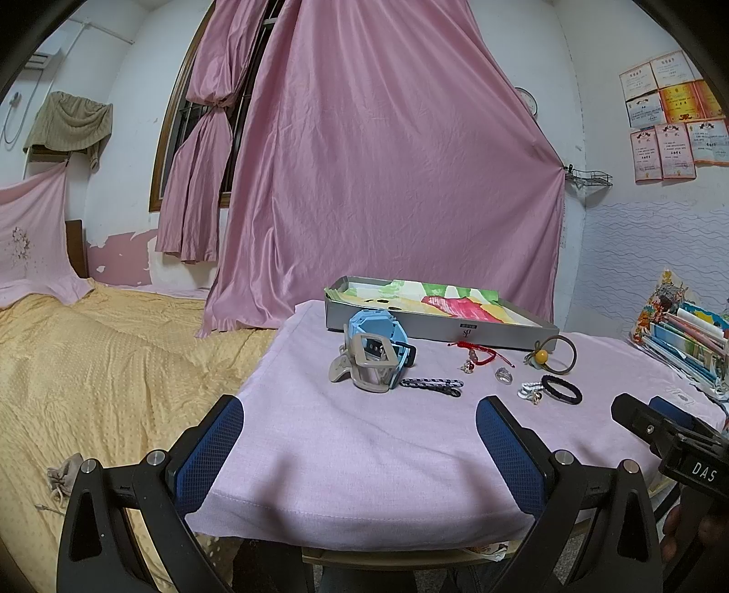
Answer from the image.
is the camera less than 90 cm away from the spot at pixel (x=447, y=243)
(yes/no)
no
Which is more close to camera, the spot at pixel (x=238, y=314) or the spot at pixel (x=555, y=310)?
the spot at pixel (x=238, y=314)
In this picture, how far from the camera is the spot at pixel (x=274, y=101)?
94.1 cm
